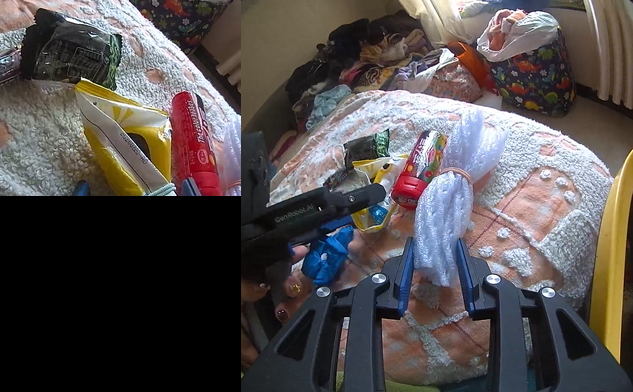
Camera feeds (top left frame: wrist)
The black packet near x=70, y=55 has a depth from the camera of 0.133 meters.
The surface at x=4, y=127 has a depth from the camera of 0.109 meters.
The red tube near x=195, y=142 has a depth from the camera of 0.142 meters.
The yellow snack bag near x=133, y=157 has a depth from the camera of 0.108 meters.
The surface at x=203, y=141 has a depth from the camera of 0.142 meters.
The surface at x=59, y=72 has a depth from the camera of 0.133 meters.
